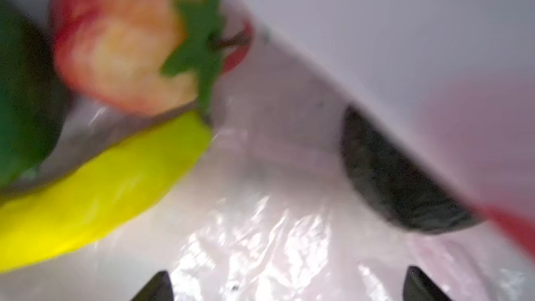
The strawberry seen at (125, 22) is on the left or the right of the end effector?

Left, I think.

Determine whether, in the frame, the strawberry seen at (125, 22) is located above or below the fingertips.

In the frame, the strawberry seen at (125, 22) is above the fingertips.

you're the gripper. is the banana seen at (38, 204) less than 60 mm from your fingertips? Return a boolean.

false

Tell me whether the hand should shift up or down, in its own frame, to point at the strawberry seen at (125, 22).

Move up.

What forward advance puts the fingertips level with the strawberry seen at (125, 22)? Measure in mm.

I'd say 35 mm.

